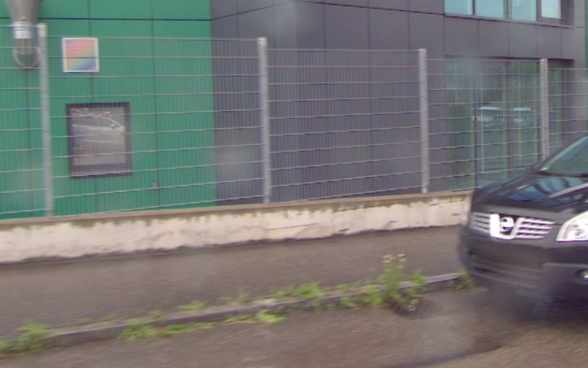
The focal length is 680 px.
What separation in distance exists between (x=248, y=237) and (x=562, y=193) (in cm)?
388

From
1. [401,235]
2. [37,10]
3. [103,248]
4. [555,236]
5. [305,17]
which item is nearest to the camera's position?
[555,236]

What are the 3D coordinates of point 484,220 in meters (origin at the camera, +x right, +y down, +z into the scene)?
(1.57, 0.29, 5.61)

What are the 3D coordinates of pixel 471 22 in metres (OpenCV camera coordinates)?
(3.98, -3.48, 14.91)

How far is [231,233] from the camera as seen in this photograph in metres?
8.02

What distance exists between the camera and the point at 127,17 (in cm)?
1364

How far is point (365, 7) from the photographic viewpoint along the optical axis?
42.6ft

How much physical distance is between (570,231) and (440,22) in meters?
9.79

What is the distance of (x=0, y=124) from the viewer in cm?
1314

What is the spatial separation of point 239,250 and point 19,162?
23.6 ft

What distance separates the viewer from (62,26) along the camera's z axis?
1326cm

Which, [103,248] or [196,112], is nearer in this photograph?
[103,248]

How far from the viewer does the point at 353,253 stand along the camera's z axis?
29.0ft

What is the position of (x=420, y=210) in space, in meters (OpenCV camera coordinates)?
(1.75, 0.35, 9.39)

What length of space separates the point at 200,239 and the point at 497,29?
427 inches

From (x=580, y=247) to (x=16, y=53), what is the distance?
37.3ft

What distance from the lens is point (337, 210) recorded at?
8702mm

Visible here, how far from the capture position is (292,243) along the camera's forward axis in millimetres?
8332

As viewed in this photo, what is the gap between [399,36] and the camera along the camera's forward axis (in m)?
13.6

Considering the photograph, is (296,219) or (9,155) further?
(9,155)

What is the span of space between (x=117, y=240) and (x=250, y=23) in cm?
664

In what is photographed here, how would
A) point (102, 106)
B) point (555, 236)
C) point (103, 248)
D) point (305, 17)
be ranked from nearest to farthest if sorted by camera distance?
point (555, 236), point (103, 248), point (305, 17), point (102, 106)
